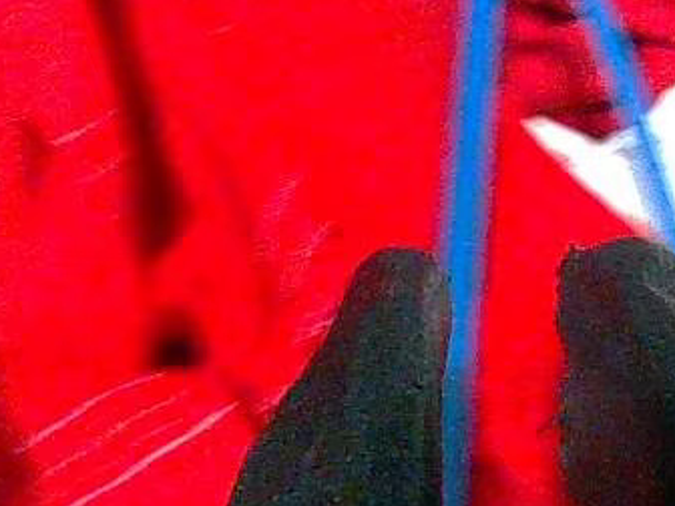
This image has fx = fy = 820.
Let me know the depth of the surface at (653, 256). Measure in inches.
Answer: 3.3 in
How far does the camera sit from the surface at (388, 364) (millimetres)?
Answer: 72 mm
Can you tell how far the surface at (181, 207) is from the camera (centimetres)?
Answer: 15.6 cm
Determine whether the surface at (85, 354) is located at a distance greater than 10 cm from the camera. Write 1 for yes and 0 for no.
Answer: 1
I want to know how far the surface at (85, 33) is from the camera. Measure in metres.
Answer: 0.174 m
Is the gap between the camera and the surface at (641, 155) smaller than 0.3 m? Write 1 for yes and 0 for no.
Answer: 1
